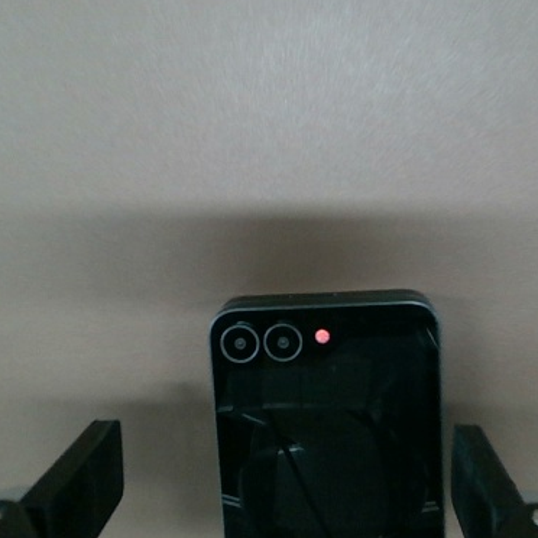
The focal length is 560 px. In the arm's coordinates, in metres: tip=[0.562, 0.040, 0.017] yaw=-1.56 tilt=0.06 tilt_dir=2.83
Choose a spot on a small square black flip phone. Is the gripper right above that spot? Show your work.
Small square black flip phone: at (327, 395)
Spot straight below the gripper: (289, 436)
Error right in the picture ~ 0.012 m
Error up in the picture ~ 0.013 m
Picture right, in the arm's axes = (cos(yaw), sin(yaw)) = (cos(-1.56), sin(-1.56)) = (0.011, -1.000)
Picture up, in the arm's axes = (-sin(yaw), cos(yaw)) = (1.000, 0.011)
Move = error right * picture right + error up * picture up = 0.012 * (0.011, -1.000) + 0.013 * (1.000, 0.011) = (0.013, -0.012) m
Target = tip + move = (0.562, 0.040) + (0.013, -0.012) = (0.575, 0.028) m
Distance to move = sqrt(0.013**2 + (-0.012)**2) = 0.018 m
Lined up (within 0.02 m)? 0.018 < 0.02, so yes
